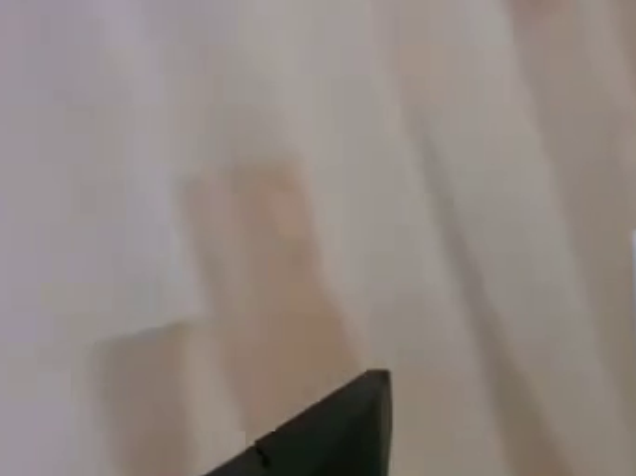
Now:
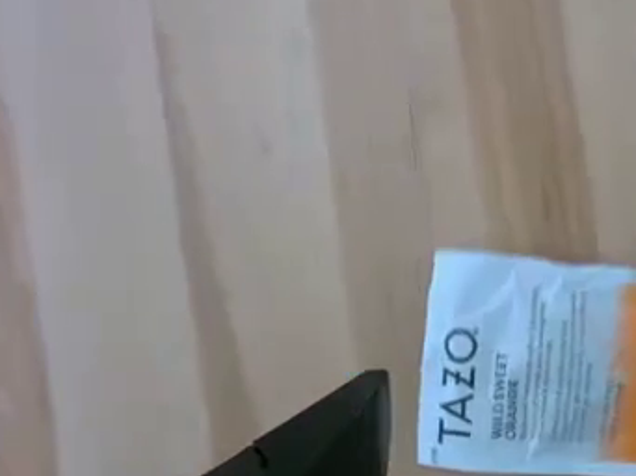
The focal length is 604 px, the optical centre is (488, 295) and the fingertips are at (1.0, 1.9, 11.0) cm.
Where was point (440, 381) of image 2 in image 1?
out of view
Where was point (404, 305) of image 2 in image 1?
[620, 275]
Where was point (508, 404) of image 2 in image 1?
out of view
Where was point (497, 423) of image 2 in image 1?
out of view
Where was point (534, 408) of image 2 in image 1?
out of view
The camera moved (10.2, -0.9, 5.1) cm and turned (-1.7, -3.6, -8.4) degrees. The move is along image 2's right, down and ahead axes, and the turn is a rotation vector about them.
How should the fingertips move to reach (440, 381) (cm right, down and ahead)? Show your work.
Match in image 1: out of view, so can't triangulate
Estimated depth ≈ 19.9 cm
Right of the camera = (x - centre x) × depth / focal length = (440 - 488) × 19.9 / 604 = -1.6 cm
Down from the camera = (y - centre y) × depth / focal length = (381 - 295) × 19.9 / 604 = 2.8 cm
From the fingertips = (right, down, depth) - fingertips = (-1.6, 2.8, 19.9) - (1.0, 1.9, 11.0) = (-2.6, 0.9, 8.9) cm
Would the fingertips close on that exact spot? no
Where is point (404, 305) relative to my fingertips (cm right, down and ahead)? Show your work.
Match in image 1: (620, 275)
Lens distortion: small
With the camera's turn undone = (620, 275) rotated by (1.7, 3.6, 8.4) degrees = (663, 279)
Disparity in x = 663 - 404 = 259 px
Pixels from centre = 663 - 488 = 175 px
Depth = (focal length × move right - pixels from centre × move ahead) / disparity = (604 × 10.2 - 175 × 5.1) / 259 = (6160.8 - 892.5) / 259 = 5268.3 / 259 = 20.3 cm
Right of the camera = (x - centre x) × depth / focal length = (404 - 488) × 20.3 / 604 = -2.8 cm
Down from the camera = (y - centre y) × depth / focal length = (305 - 295) × 20.3 / 604 = 0.3 cm
From the fingertips = (right, down, depth) - fingertips = (-2.8, 0.3, 20.3) - (1.0, 1.9, 11.0) = (-3.8, -1.6, 9.3) cm
Would the fingertips close on that exact spot? no
